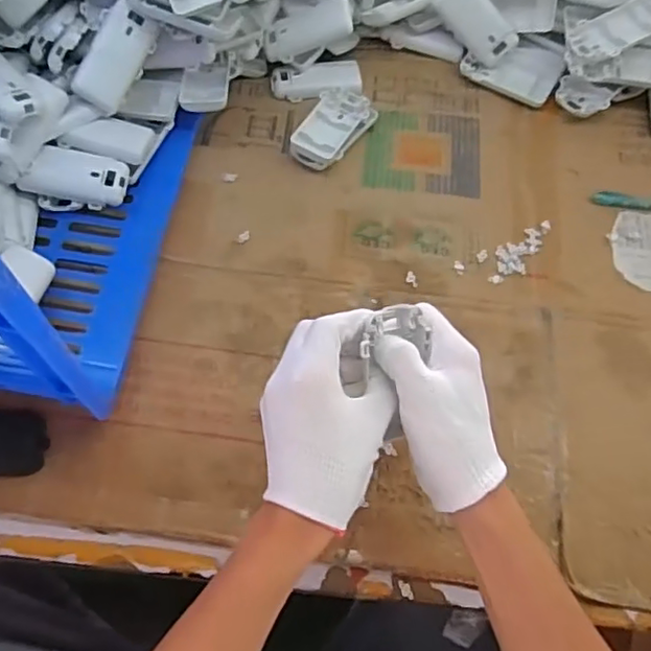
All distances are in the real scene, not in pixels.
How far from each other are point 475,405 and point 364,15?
450mm

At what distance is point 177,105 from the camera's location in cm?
57.0

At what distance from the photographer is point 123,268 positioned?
524 mm

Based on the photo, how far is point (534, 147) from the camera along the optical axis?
2.113ft

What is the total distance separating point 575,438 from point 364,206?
271 mm

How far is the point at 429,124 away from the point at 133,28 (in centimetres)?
30.1

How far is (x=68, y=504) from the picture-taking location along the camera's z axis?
0.48 meters

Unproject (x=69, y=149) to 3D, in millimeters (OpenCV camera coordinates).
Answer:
(-227, -155, 525)

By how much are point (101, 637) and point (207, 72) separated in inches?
23.70

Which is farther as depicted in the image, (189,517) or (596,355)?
(596,355)

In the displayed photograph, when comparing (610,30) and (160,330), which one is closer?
(160,330)

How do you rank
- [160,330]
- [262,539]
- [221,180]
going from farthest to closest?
1. [221,180]
2. [160,330]
3. [262,539]

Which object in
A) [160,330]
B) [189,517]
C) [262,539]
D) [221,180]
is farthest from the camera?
[221,180]

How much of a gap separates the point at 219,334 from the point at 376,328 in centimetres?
18.6

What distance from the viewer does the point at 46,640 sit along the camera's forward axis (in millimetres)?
613

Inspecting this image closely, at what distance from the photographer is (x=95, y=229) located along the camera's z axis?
539 millimetres

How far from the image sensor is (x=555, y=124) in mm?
653

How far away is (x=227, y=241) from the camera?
1.881 ft

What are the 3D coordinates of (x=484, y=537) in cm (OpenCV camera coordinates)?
(9.4, 12.8, 39.3)

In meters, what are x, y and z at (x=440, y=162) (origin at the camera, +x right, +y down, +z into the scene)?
(0.109, -0.161, 0.624)

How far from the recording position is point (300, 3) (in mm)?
649

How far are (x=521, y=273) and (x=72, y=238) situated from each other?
404mm

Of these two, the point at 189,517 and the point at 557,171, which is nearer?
the point at 189,517
